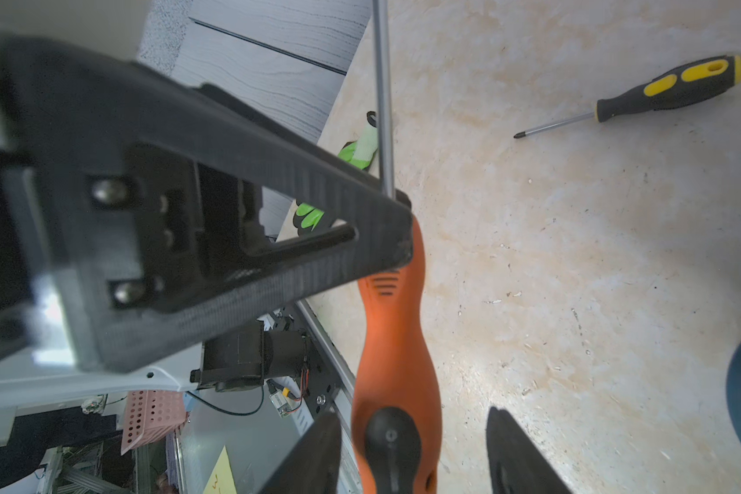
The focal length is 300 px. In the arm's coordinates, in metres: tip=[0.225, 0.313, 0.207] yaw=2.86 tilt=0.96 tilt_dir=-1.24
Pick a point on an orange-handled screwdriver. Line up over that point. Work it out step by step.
Orange-handled screwdriver: pixel (394, 331)
Going straight down, the gripper lands at: (416, 414)
Gap right in the image ~ -0.002 m
Gap up in the image ~ 0.023 m
Image right, in the arm's axes = (cos(yaw), sin(yaw)) = (cos(2.86), sin(2.86)) = (-0.961, 0.278)
Image up, in the arm's axes = (-sin(yaw), cos(yaw)) = (-0.278, -0.961)
Move = gap right * image right + gap up * image up = -0.002 * (-0.961, 0.278) + 0.023 * (-0.278, -0.961) = (-0.004, -0.023) m
New position = tip + move = (0.225, 0.313) + (-0.004, -0.023) = (0.221, 0.290) m
Distance to move = sqrt((-0.004)**2 + (-0.023)**2) = 0.023 m
Lined up before moving (within 0.02 m)? 0.023 >= 0.02, so no
